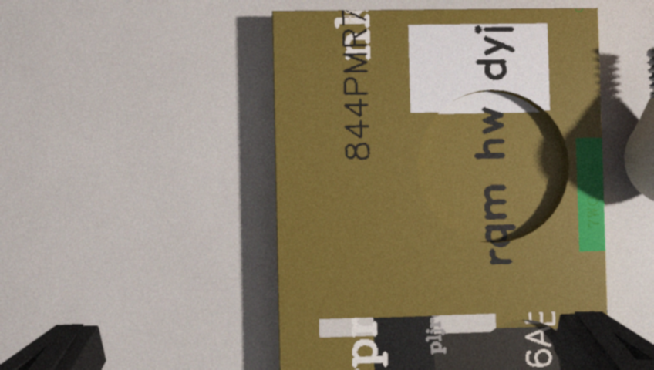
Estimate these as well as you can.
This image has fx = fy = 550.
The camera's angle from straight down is 3 deg.
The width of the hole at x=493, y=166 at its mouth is 2 in.
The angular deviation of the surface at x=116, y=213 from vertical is 90 deg.
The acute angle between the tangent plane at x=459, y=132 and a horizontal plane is 0 deg.
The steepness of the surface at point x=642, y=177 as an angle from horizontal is 83 deg.
